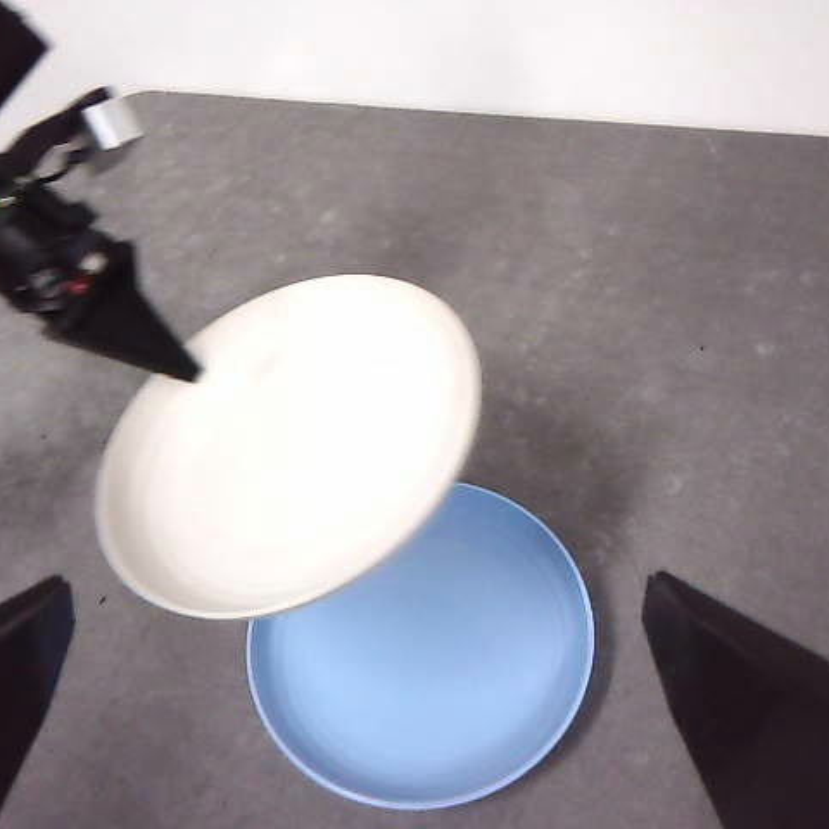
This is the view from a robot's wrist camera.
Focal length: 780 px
move needed by the fingertips to reach the blue plate at pixel (448, 676), gripper frame

0.051 metres to the right, 0.230 metres down, 0.256 metres forward

How far do the fingertips need to slide left or right to match up with the white plate at pixel (294, 449)?

0.031 metres to the left

How far forward along the gripper's pointing direction does the white plate at pixel (294, 449) sit relative to the gripper's fingertips?

0.244 metres

